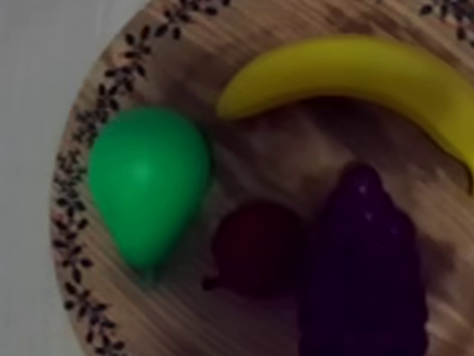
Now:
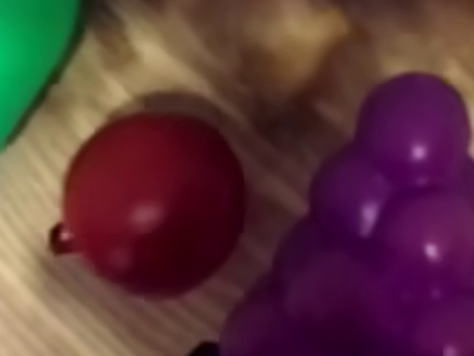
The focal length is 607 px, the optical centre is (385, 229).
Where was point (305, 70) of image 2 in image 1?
[335, 182]
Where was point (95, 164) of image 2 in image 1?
[238, 241]
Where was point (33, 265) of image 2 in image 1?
[191, 315]
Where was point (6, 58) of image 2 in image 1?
[181, 194]
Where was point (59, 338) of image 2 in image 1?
out of view
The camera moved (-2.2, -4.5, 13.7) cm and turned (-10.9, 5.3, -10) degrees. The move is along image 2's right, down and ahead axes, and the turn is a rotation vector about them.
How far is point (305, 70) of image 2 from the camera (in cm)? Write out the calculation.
Match in image 1: (335, 182)
Lens distortion: too large to triangulate
Estimated depth ≈ 15.7 cm
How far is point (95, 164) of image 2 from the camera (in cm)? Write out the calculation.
Match in image 1: (238, 241)
Lens distortion: too large to triangulate
Estimated depth ≈ 12.8 cm
